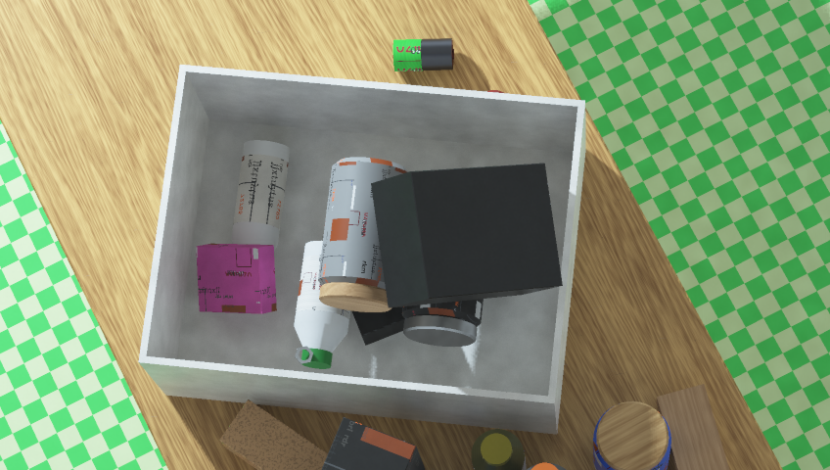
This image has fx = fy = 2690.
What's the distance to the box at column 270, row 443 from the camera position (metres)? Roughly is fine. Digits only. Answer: 2.7
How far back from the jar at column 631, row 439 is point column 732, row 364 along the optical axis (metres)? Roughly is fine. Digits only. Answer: 0.8
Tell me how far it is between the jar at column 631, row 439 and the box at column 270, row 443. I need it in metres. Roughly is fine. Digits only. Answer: 0.4
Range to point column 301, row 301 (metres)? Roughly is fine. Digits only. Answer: 2.6
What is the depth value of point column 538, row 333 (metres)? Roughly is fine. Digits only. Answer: 2.7
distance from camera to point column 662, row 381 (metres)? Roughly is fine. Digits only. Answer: 2.7
